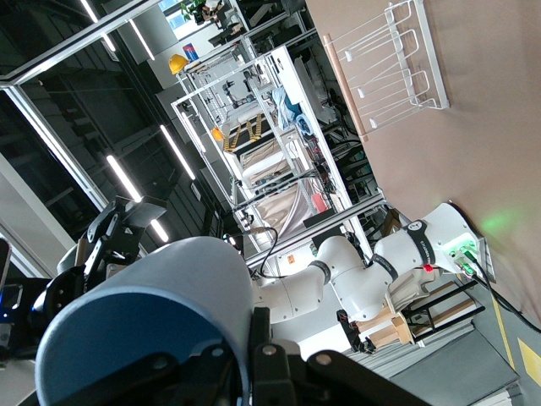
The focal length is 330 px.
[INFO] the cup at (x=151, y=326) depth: 0.183 m
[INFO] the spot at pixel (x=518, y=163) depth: 0.585 m
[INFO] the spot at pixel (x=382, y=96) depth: 0.984 m
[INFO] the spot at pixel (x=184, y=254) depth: 0.154 m
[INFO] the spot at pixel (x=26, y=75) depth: 1.311 m
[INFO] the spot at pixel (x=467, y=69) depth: 0.595 m
